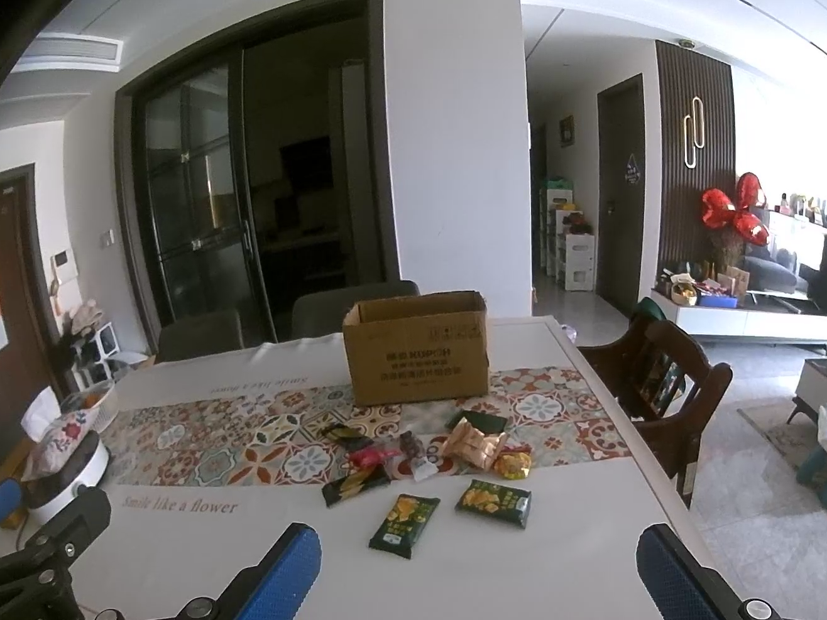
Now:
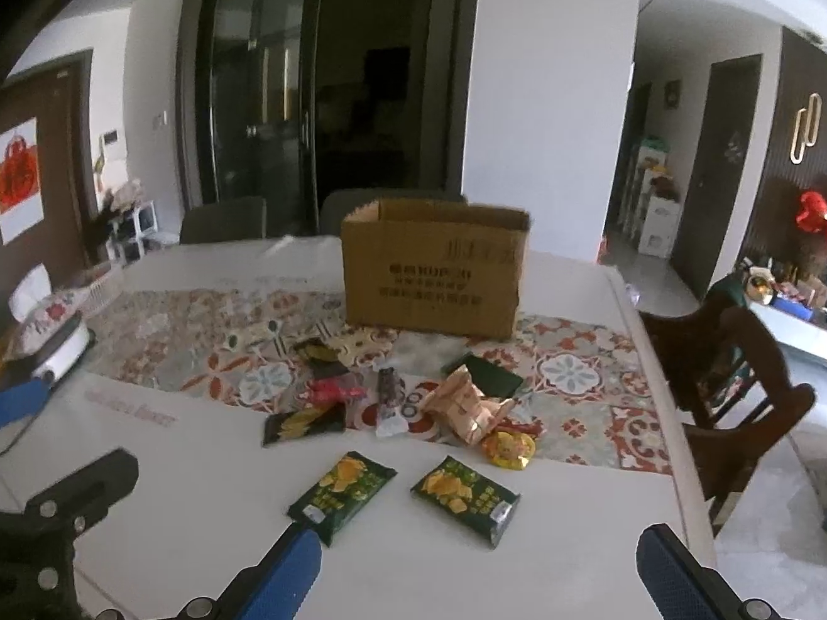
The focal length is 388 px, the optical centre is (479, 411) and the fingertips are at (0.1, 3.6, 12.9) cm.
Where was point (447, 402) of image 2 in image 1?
[460, 445]
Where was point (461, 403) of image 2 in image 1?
[471, 443]
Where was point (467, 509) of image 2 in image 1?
[498, 508]
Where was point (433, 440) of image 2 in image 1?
[457, 474]
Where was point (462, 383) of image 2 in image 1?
[466, 430]
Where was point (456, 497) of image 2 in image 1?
[489, 503]
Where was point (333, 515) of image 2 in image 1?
[406, 536]
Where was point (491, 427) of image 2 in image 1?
[496, 454]
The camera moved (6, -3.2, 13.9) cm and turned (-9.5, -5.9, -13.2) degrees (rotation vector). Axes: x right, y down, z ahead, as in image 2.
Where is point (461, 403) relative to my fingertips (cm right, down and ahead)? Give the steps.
In image 1: (471, 443)
Lens distortion: small
With the camera's turn undone = (471, 443) rotated by (9.5, 5.9, 13.2) degrees = (511, 381)
Parallax in x = 511 − 461 = 50 px
Pixels from centre = 511 − 479 = 32 px
Depth = (focal length × move right − pixels from centre × move ahead) ÷ parallax = (388 × 6 − 32 × 13.9) ÷ 50 = (2328 − 444.8) ÷ 50 = 1883.2 ÷ 50 = 37.7 cm
Right of the camera = (x − centre x) × depth ÷ focal length = (461 − 479) × 37.7 ÷ 388 = -1.7 cm
Down from the camera = (y − centre y) × depth ÷ focal length = (403 − 411) × 37.7 ÷ 388 = -0.8 cm
From the fingertips = (right, down, depth) − fingertips = (-1.7, -0.8, 37.7) − (0.1, 3.6, 12.9) = (-1.8, -4.4, 24.8) cm
Between the fingers? no
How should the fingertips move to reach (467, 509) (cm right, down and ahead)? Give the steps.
In image 1: (498, 508)
Lens distortion: small
With the camera's turn undone = (498, 508) rotated by (9.5, 5.9, 13.2) degrees = (522, 449)
Parallax in y = 449 − 509 = -60 px
Pixels from centre = 449 − 411 = 38 px
Depth = (focal length × move down − pixels from centre × move ahead) ÷ parallax = (388 × (-3.2) − 38 × 13.9) ÷ (-60) = (-1241.6 − 528.2) ÷ (-60) = -1769.8 ÷ (-60) = 29.5 cm
Right of the camera = (x − centre x) × depth ÷ focal length = (467 − 479) × 29.5 ÷ 388 = -0.9 cm
Down from the camera = (y − centre y) × depth ÷ focal length = (509 − 411) × 29.5 ÷ 388 = 7.5 cm
From the fingertips = (right, down, depth) − fingertips = (-0.9, 7.5, 29.5) − (0.1, 3.6, 12.9) = (-1.0, 3.9, 16.6) cm
Between the fingers? no
